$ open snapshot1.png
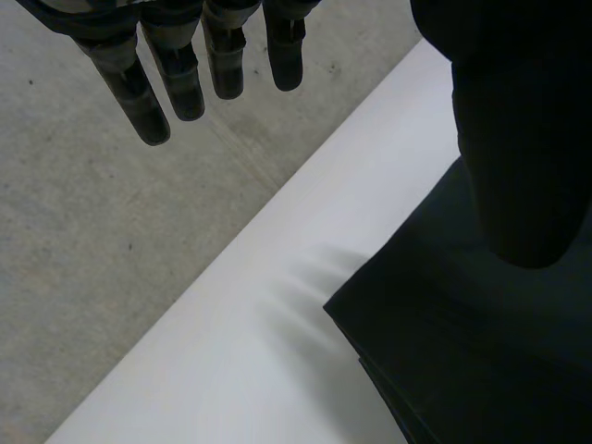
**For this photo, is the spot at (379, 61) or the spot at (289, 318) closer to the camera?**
Checking the spot at (379, 61) against the spot at (289, 318), the one with less depth is the spot at (289, 318).

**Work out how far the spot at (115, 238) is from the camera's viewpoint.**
The z-distance from the camera to the spot at (115, 238) is 0.49 metres.

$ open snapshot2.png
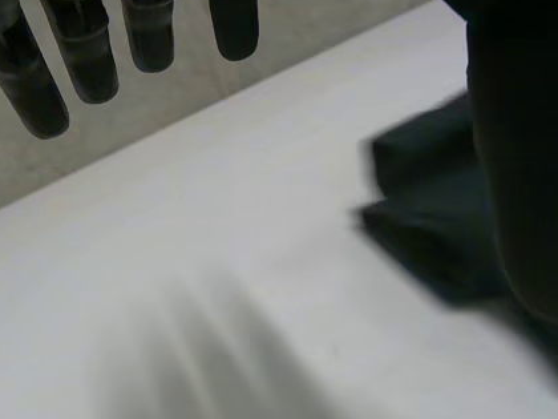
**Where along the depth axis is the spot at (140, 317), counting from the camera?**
The camera is separated from the spot at (140, 317) by 0.32 metres.

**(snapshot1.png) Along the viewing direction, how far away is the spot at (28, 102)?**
The estimated depth of the spot at (28, 102) from the camera is 0.43 metres.

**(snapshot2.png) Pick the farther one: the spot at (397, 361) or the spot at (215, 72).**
When the spot at (397, 361) and the spot at (215, 72) are compared by camera distance, the farther is the spot at (215, 72).

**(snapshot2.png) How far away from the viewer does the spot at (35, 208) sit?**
The range from the camera to the spot at (35, 208) is 0.59 metres.

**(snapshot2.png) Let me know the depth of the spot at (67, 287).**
The spot at (67, 287) lies at roughly 0.38 metres from the camera.

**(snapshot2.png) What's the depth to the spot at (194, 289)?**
The distance between the camera and the spot at (194, 289) comes out to 0.32 metres.

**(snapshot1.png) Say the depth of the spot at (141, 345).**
The spot at (141, 345) appears at a camera distance of 0.49 metres.

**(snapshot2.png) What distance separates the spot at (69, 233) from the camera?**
As far as I can tell, the spot at (69, 233) is 0.48 metres from the camera.

